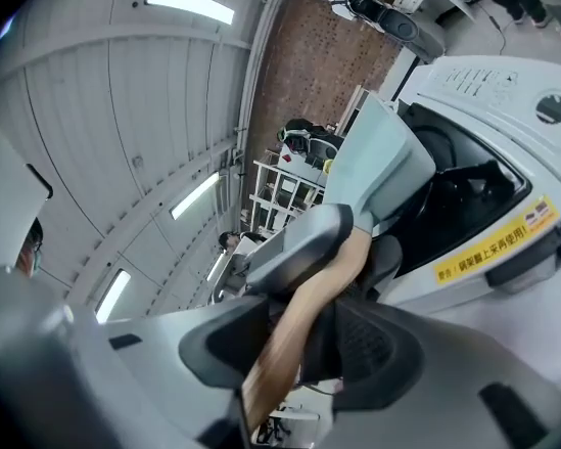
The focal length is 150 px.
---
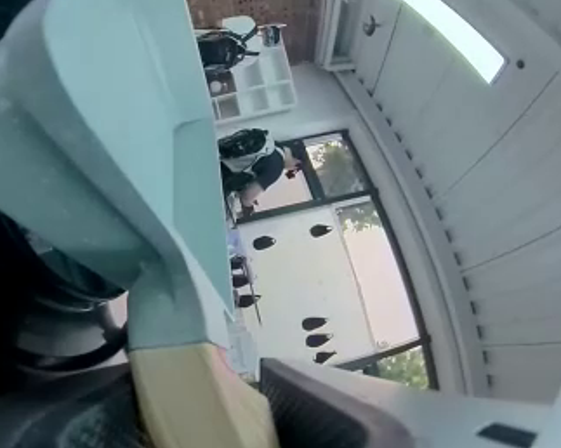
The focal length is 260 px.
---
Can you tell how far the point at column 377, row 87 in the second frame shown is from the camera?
322 centimetres

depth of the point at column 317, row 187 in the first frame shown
300 centimetres

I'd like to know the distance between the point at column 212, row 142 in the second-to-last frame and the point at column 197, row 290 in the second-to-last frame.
429 centimetres

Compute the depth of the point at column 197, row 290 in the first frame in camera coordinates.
454 centimetres

